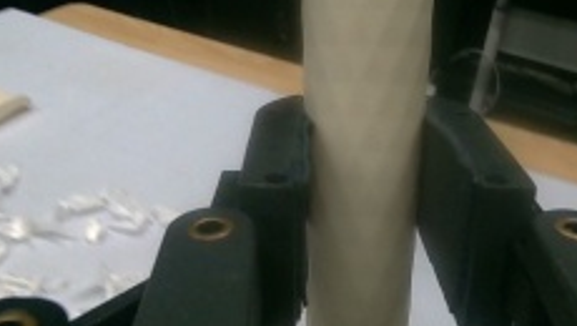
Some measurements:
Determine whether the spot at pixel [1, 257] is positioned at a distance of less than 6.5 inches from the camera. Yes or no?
No.
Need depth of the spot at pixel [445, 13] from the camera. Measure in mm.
Roughly 1745 millimeters.
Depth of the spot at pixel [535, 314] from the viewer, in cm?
Maybe 7.2 centimeters.
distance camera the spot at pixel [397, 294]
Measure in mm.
Around 103 millimeters.
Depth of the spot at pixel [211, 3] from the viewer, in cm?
Roughly 181.2 centimeters.
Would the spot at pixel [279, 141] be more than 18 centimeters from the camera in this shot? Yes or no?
No.
